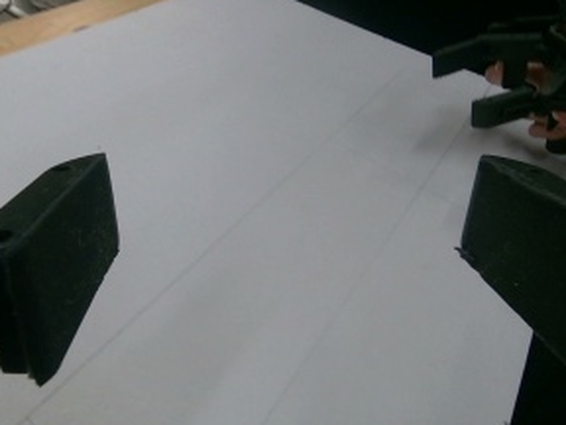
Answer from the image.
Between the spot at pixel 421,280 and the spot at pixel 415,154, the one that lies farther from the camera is the spot at pixel 415,154.
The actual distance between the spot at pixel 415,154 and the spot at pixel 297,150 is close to 11.4 centimeters.
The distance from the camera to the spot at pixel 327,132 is 39.9 centimeters.
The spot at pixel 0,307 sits 6.5 centimeters from the camera.
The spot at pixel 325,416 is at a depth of 21.7 centimeters.
